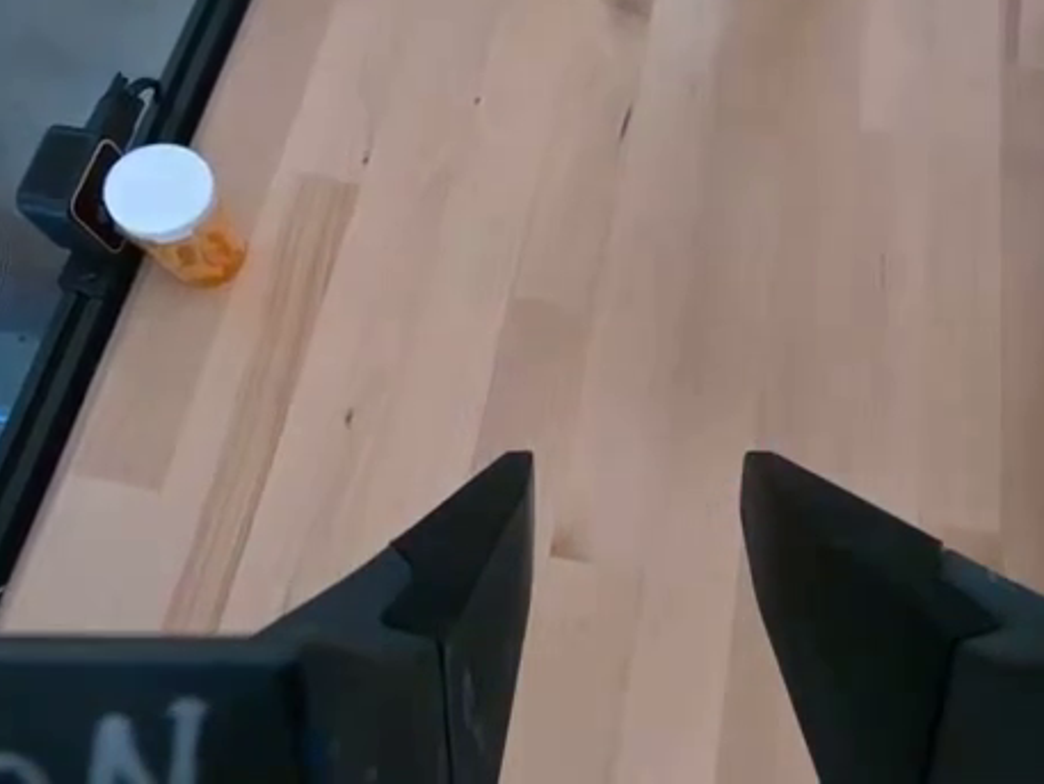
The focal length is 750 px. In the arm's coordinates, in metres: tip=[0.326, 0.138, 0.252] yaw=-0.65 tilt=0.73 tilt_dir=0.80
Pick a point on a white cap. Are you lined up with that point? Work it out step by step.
White cap: pixel (161, 177)
Spot straight below the gripper: (518, 602)
Offset right in the image ≈ -0.167 m
Offset up in the image ≈ 0.172 m
Image right, in the arm's axes = (cos(yaw), sin(yaw)) = (cos(-0.65), sin(-0.65)) = (0.796, -0.605)
Image up, in the arm's axes = (-sin(yaw), cos(yaw)) = (0.605, 0.796)
Move = offset right · image right + offset up · image up = -0.167 · (0.796, -0.605) + 0.172 · (0.605, 0.796) = (-0.029, 0.238) m
Target = tip + move = (0.326, 0.138) + (-0.029, 0.238) = (0.297, 0.376) m
Length of the move = √((-0.029)² + 0.238²) = 0.240 m
Lined up (within 0.02 m)? 0.240 ≥ 0.02, so no
